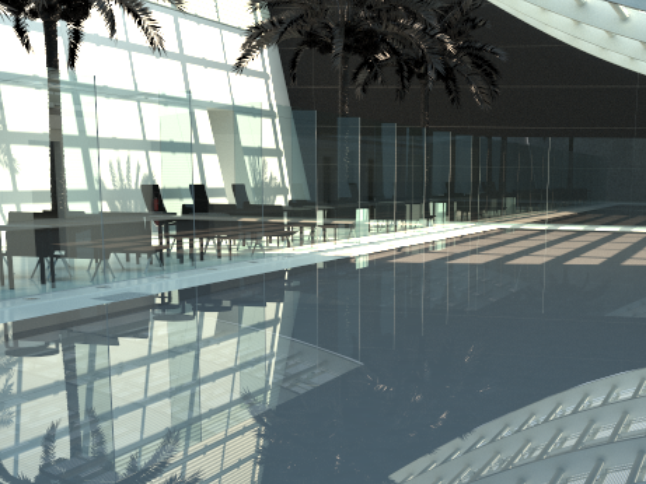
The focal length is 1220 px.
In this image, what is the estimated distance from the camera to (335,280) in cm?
1827

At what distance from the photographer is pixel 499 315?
1382 cm

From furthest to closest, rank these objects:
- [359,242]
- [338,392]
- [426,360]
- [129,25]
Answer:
1. [129,25]
2. [359,242]
3. [426,360]
4. [338,392]

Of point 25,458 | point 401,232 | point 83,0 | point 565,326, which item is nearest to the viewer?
point 25,458

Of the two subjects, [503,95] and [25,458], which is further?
[503,95]

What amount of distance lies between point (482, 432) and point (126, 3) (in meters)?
19.7

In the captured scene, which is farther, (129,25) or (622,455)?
(129,25)

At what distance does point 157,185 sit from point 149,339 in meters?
6.95

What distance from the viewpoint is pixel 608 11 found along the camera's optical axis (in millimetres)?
26779

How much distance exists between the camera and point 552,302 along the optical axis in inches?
601

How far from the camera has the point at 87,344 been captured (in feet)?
36.9

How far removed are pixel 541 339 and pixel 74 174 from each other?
7.03m

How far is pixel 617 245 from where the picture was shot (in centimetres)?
2854

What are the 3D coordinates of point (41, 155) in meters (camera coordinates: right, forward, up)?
(-3.34, 15.47, 0.97)

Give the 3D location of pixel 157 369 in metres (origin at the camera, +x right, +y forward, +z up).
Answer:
(-1.31, 9.80, -1.01)

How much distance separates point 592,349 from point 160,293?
6.78 meters

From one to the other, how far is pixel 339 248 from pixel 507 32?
1706 centimetres

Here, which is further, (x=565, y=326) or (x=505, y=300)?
(x=505, y=300)

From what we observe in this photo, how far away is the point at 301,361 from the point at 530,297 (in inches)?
251

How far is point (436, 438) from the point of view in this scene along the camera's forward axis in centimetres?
720

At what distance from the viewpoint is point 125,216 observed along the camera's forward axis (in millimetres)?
17417

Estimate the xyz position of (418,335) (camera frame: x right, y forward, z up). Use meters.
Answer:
(0.93, 12.05, -0.90)

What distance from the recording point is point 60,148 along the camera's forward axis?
15.9m
